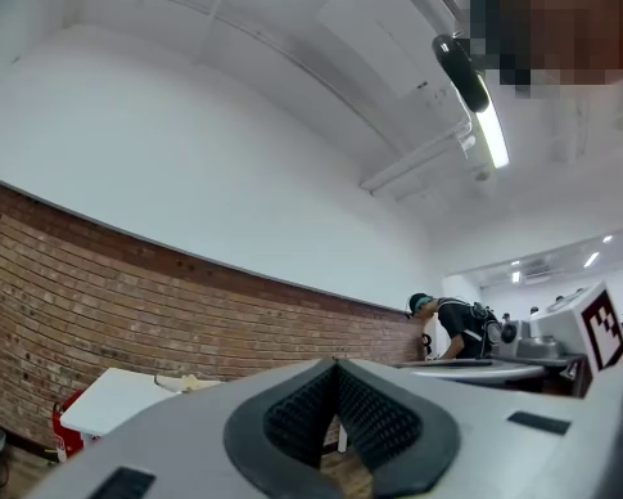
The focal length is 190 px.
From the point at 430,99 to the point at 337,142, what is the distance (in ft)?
3.80

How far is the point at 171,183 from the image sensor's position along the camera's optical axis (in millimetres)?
1063

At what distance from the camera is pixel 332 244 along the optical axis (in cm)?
173.7

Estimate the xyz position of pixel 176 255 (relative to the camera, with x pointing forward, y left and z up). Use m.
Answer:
(1.111, 0.847, -0.025)

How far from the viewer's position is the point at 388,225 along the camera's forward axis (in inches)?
97.37

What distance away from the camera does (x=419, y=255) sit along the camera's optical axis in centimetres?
287.2

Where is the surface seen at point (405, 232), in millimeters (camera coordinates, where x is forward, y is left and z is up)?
(2740, -1416, 280)

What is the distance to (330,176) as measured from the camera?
199.6cm

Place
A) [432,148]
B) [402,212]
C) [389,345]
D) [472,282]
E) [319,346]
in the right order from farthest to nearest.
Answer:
1. [472,282]
2. [402,212]
3. [389,345]
4. [432,148]
5. [319,346]

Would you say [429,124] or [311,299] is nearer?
[311,299]

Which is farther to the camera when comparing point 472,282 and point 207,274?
point 472,282

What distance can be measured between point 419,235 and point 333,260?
2.21 metres

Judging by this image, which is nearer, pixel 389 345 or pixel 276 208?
pixel 276 208

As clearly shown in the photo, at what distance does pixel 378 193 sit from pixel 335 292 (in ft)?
5.05

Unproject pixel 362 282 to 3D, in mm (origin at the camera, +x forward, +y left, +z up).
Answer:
(1855, -507, -324)

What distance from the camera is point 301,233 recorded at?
61.55 inches

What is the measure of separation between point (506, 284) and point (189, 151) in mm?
5729

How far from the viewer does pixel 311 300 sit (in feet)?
5.28

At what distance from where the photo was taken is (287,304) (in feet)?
4.81

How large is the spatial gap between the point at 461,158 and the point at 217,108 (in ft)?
9.27

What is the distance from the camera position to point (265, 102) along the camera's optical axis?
5.655 ft

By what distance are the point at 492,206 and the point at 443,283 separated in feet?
5.35

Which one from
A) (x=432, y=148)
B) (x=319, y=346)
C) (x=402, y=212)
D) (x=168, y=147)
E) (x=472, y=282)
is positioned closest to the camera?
(x=168, y=147)
